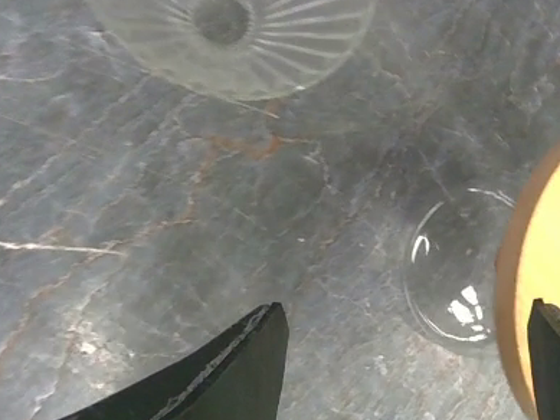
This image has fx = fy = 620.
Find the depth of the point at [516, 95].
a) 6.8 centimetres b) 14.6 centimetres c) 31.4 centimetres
c
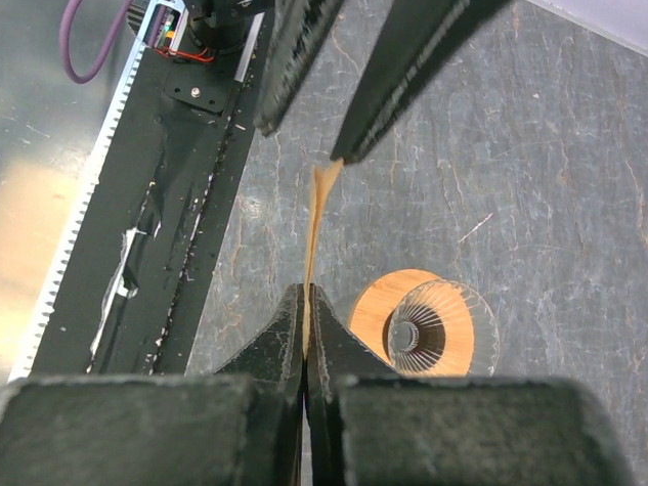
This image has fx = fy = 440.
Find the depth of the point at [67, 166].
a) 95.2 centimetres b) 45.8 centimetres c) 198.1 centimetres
b
